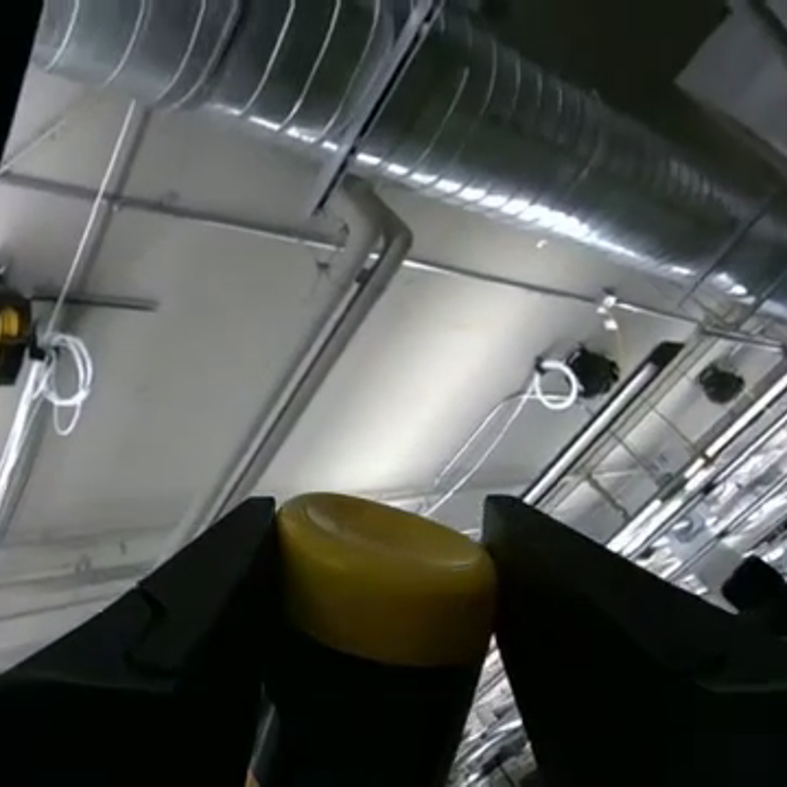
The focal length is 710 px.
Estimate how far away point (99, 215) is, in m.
2.090
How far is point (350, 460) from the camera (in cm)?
361.7
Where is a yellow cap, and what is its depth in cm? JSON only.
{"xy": [388, 576], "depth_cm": 8.8}
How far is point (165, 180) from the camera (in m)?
2.124
